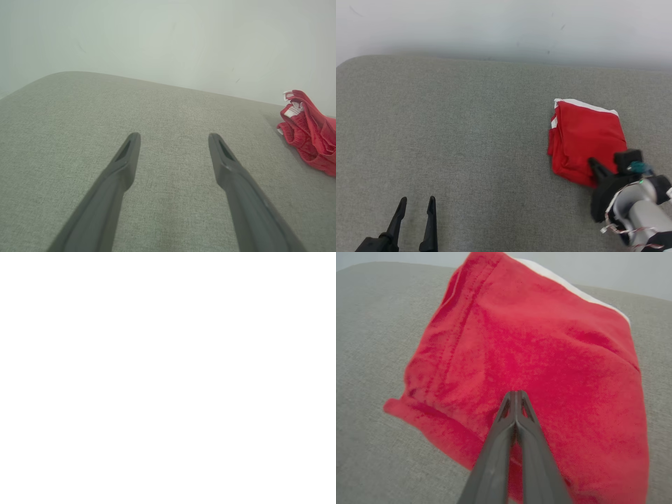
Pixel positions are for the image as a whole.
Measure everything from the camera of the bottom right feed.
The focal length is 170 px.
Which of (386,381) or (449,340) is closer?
(449,340)

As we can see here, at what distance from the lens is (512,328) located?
0.456 ft

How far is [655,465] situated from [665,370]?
88mm

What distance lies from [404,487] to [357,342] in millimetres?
186

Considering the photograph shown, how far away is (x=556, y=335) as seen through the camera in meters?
0.131

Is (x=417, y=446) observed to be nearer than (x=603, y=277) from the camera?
Yes

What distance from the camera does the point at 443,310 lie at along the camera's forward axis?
0.148 meters

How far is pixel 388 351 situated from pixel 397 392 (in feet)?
0.200

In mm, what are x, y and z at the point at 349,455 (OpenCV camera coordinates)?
(-126, 63, 141)

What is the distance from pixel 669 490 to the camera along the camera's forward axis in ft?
0.288

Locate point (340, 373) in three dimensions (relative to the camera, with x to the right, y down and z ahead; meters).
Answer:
(-0.174, -0.004, 0.193)

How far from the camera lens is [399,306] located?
0.848 ft

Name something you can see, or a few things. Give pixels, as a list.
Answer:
- red garment (542, 357)

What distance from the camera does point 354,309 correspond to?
0.275 meters

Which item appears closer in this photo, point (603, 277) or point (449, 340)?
point (449, 340)

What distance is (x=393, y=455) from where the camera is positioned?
13.4cm

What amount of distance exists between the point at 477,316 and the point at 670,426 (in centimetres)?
17.4

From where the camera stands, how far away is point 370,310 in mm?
263
